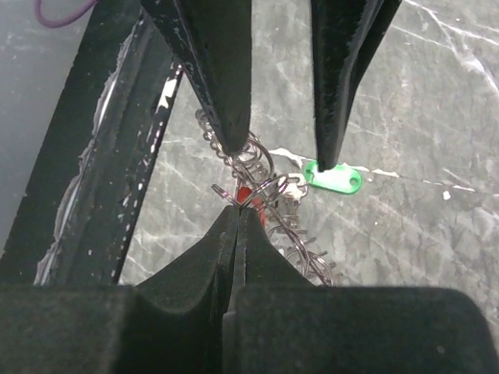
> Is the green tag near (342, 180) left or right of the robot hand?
Right
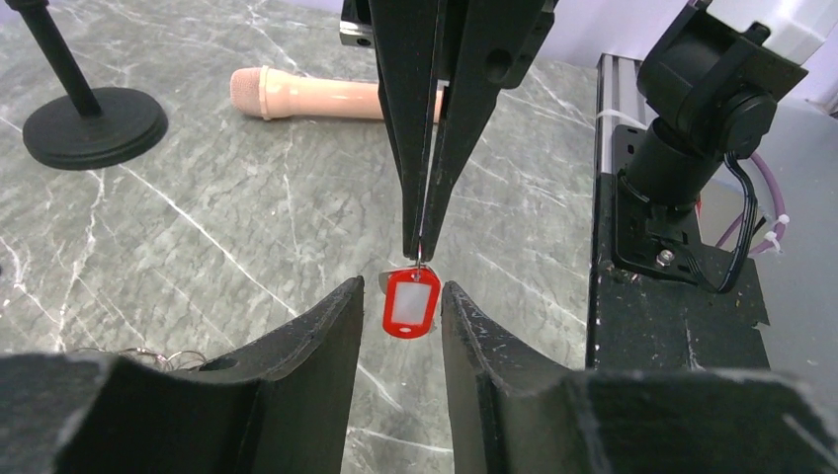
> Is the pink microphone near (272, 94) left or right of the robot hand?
Left
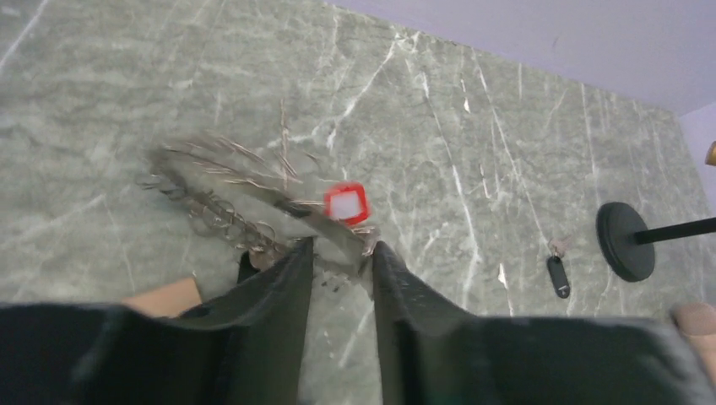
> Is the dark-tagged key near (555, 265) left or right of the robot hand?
Right
